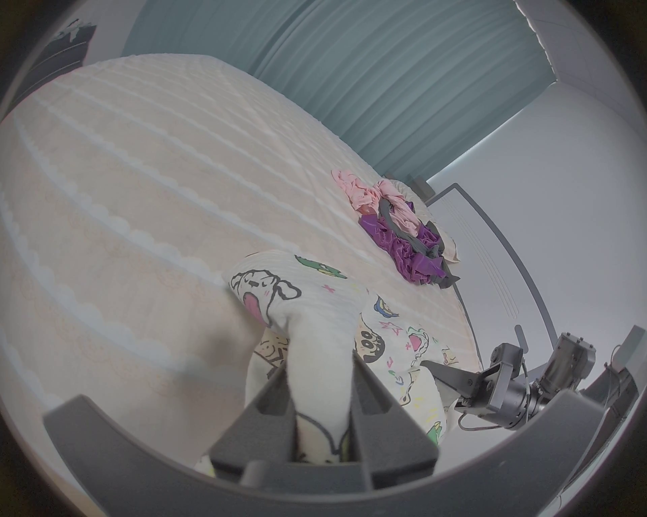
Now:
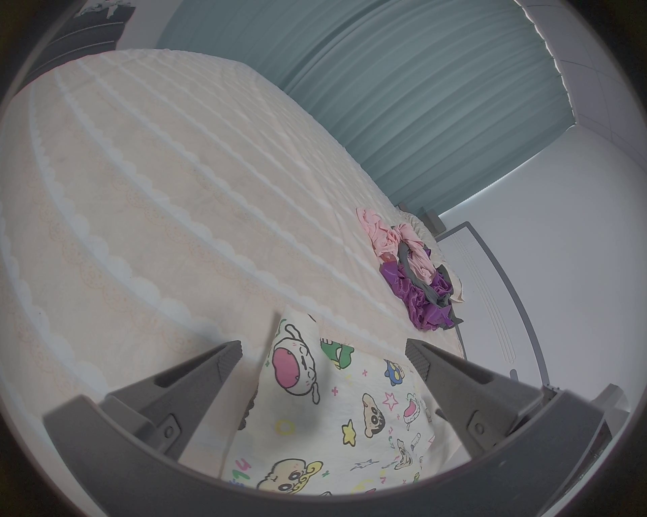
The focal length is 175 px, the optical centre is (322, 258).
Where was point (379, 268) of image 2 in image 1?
[358, 220]
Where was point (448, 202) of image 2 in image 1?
[435, 166]
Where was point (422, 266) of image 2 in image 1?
[406, 218]
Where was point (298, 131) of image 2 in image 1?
[266, 107]
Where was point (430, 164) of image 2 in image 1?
[411, 129]
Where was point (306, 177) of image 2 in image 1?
[274, 142]
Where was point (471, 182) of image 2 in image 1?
[455, 144]
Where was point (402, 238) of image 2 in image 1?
[382, 195]
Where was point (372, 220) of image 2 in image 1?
[348, 179]
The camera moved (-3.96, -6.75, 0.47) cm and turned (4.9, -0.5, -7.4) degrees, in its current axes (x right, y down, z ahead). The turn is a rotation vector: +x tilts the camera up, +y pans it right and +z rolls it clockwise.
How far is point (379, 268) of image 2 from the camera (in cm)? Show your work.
Same point in image 1: (358, 220)
Lens distortion: small
Corrected for the turn = (358, 220) rotated by (-4.9, 0.5, 7.4) degrees = (363, 240)
Shift in y = 240 - 268 = -28 px
Pixels from centre = 240 - 258 = -18 px
Depth = (focal length * move down - pixels from centre * move ahead) / shift = (175 * (-6.75) - (-18) * 0.47) / (-28) = (-1181.25 - (-8.46)) / (-28) = -1172.79 / (-28) = 41.9 cm
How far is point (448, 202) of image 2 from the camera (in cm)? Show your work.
Same point in image 1: (435, 166)
Lens distortion: too large to triangulate
Depth by eye ≈ 148.2 cm
